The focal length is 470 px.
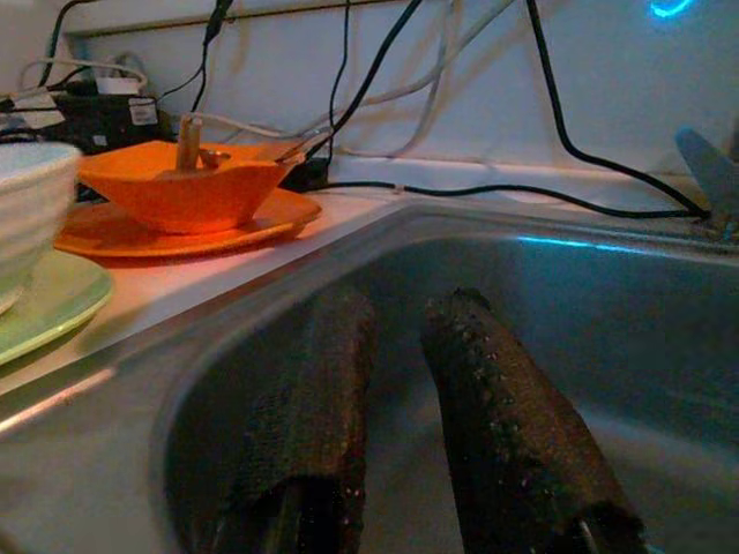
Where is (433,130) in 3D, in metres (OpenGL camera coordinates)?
(0.069, 0.154, -0.505)

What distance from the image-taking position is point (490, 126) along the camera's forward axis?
0.47 metres

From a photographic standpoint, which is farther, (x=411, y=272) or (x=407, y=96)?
(x=407, y=96)

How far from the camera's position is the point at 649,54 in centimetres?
38.4

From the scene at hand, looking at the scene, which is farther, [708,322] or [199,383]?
[708,322]

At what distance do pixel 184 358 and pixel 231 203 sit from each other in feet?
0.60

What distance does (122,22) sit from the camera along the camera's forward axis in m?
0.67

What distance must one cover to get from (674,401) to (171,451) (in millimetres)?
385

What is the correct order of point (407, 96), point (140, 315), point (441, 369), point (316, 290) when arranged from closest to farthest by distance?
point (441, 369), point (140, 315), point (316, 290), point (407, 96)

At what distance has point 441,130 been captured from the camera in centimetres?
50.0

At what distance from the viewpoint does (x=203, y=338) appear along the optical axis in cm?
23.0

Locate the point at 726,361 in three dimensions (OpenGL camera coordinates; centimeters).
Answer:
(27.1, -7.0, -34.8)

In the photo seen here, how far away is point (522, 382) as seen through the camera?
66 mm

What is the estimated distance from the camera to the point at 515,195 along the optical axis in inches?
18.64

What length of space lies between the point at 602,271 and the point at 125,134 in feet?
2.04

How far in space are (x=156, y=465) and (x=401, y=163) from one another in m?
0.44

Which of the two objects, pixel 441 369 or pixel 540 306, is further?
pixel 540 306

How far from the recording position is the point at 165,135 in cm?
68.4

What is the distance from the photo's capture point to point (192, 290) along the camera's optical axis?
0.29m

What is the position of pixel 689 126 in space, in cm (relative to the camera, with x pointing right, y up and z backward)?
(27.1, 12.3, -38.8)

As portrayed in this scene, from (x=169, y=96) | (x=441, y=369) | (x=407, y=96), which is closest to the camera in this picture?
(x=441, y=369)

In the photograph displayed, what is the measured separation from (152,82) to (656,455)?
787mm

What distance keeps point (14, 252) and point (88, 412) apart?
0.244 ft
